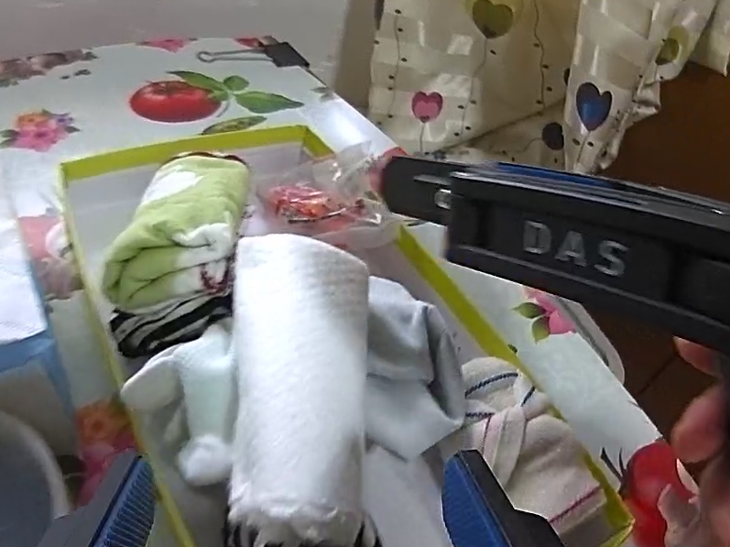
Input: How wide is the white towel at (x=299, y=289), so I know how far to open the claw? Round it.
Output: Looks like 4 centimeters.
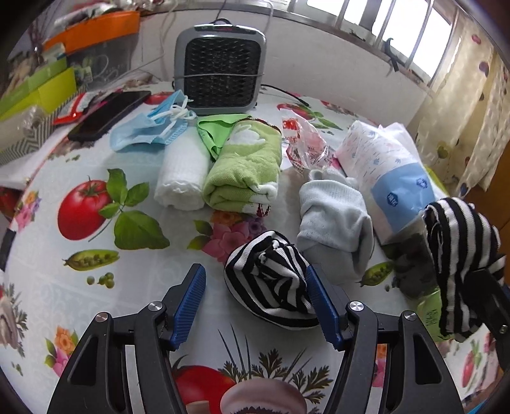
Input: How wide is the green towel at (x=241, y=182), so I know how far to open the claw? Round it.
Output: Looks like 5 centimeters.
